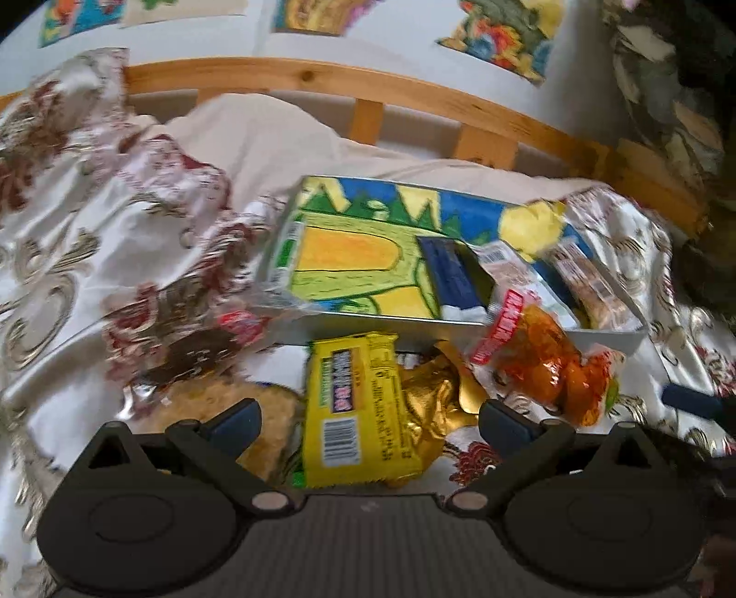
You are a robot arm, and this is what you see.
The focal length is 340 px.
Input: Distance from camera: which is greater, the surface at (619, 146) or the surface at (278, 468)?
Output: the surface at (619, 146)
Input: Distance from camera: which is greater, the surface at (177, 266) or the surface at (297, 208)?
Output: the surface at (297, 208)
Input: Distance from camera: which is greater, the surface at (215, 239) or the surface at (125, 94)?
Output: the surface at (125, 94)
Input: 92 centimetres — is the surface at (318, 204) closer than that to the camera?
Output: yes
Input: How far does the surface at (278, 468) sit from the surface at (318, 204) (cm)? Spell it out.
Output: thirty-two centimetres
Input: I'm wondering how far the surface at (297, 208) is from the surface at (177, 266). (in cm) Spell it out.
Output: fifteen centimetres
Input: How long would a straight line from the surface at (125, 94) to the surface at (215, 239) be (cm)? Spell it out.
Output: thirty-six centimetres
